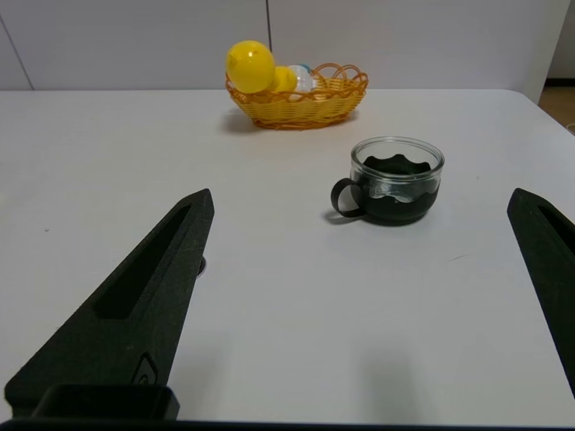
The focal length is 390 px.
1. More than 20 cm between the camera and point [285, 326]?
Yes
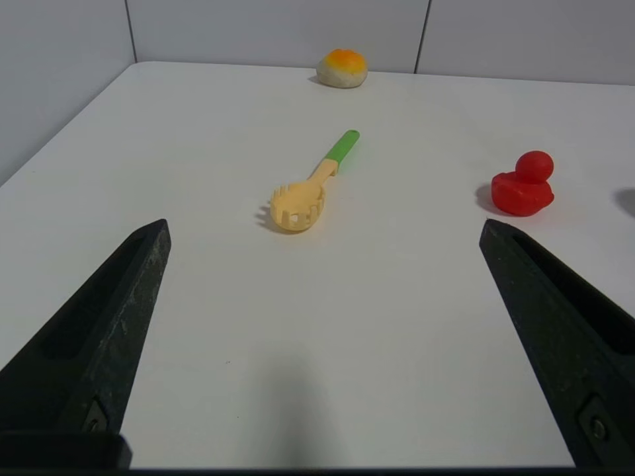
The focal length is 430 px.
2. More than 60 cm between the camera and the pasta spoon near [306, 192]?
No
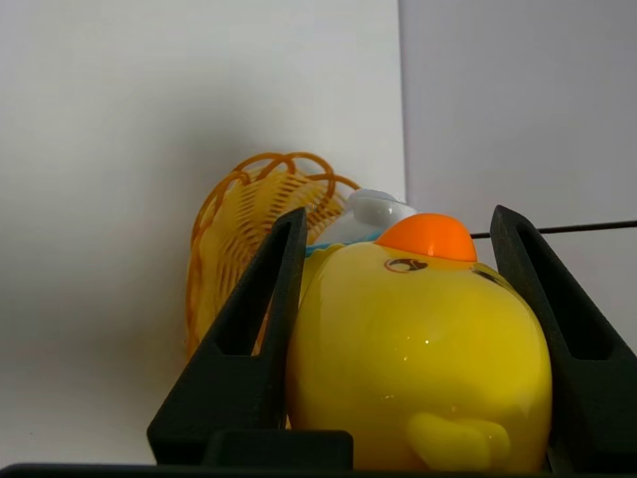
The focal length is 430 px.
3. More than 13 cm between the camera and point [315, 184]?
Yes
